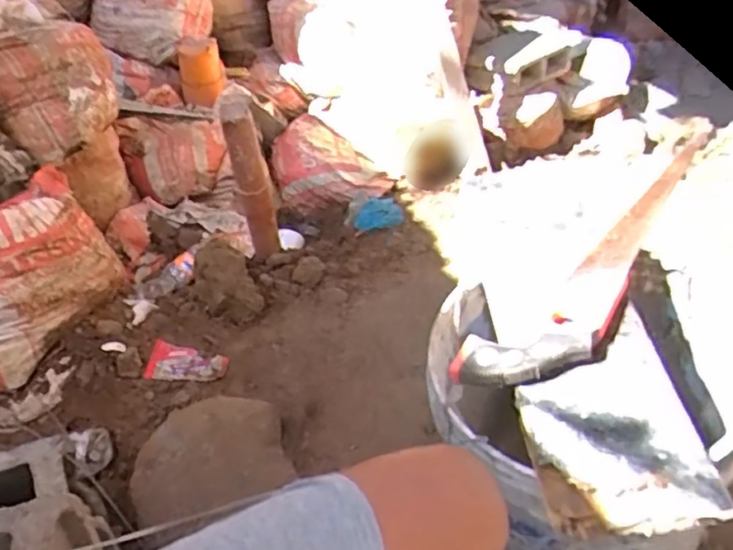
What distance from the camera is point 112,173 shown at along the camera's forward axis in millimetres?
1424

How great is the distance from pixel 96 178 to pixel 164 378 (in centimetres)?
53.9

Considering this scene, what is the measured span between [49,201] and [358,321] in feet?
1.892

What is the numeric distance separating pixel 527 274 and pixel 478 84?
1.792 ft

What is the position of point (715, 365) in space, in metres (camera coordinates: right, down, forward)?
(0.389, 0.101, 0.710)

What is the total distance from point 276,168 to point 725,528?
144.3 centimetres

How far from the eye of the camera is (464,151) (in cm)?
180.5

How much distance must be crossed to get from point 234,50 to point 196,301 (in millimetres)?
1390

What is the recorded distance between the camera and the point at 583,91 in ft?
5.787

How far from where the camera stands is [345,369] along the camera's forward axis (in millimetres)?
1087

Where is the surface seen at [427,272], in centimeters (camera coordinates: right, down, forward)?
(11.8, -0.4, 121.9)

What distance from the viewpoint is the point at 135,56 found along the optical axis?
191.1 cm

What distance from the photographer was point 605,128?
1819mm

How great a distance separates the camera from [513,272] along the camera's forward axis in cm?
167.1

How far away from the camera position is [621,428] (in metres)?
0.513

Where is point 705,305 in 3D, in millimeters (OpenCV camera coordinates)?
(371, 34, 698)

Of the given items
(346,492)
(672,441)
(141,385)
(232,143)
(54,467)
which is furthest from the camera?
(232,143)

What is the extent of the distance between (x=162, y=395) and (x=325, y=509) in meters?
0.732

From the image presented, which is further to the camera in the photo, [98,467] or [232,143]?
[232,143]

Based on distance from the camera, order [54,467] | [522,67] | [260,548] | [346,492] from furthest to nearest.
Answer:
[522,67] > [54,467] > [346,492] > [260,548]

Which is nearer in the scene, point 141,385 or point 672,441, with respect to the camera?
point 672,441

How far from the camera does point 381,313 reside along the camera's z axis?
1.158 meters

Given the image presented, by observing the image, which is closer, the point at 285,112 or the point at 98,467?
the point at 98,467
